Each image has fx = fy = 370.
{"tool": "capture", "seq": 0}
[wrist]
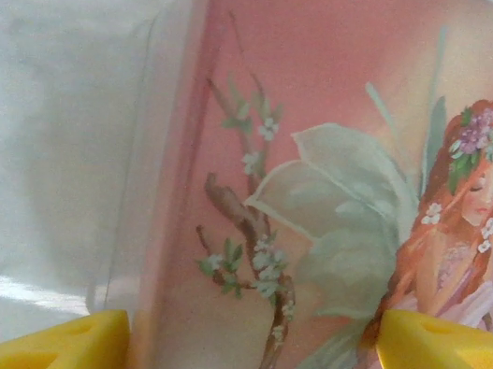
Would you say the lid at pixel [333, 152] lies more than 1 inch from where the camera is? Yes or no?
Yes.

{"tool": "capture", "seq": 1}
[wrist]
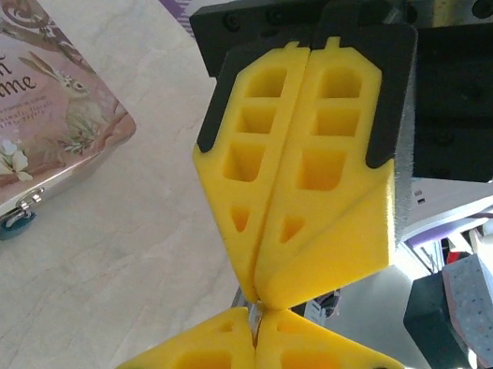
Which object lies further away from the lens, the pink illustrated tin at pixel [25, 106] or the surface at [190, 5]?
surface at [190, 5]

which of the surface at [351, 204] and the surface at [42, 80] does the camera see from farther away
surface at [42, 80]

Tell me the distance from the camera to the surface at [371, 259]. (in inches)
3.4

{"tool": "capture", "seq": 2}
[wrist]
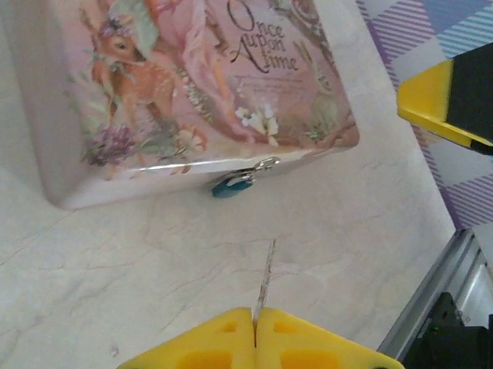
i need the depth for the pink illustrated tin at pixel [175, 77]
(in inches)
8.3

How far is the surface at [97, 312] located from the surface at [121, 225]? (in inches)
2.3

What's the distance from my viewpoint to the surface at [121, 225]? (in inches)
9.9

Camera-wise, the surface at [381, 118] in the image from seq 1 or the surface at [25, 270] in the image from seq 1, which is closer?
surface at [381, 118] in the image from seq 1

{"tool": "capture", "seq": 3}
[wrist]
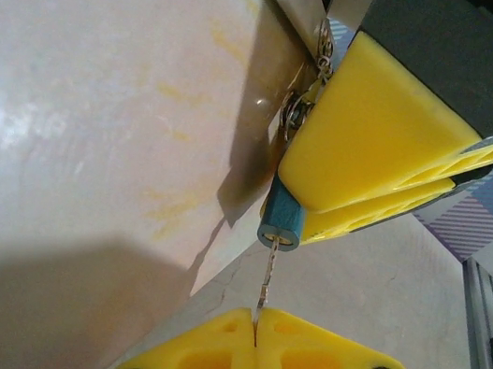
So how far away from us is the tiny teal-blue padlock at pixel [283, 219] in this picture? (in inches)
3.7

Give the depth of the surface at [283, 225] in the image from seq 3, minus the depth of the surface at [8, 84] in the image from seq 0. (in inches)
-0.9

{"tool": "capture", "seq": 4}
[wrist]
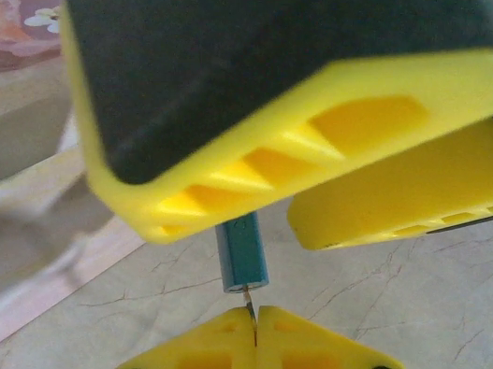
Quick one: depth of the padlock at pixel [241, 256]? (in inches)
3.6

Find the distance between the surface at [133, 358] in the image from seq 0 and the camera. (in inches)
3.3

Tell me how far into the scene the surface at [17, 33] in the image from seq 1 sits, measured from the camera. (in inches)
11.8

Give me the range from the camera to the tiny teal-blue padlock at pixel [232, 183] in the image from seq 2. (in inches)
10.7

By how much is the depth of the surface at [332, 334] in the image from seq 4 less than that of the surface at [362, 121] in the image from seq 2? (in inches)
17.6

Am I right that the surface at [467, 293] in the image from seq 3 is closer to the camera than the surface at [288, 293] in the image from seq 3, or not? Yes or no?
No.

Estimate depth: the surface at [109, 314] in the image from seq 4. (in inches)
5.3

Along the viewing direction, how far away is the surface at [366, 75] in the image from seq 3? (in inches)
3.2

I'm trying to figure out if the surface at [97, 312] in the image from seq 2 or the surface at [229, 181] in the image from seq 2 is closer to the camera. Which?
surface at [97, 312] in the image from seq 2

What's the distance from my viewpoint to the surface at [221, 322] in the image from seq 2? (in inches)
3.2

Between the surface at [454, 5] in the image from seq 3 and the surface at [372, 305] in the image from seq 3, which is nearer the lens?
surface at [454, 5] in the image from seq 3

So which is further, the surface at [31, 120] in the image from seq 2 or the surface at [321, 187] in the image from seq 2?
surface at [321, 187] in the image from seq 2

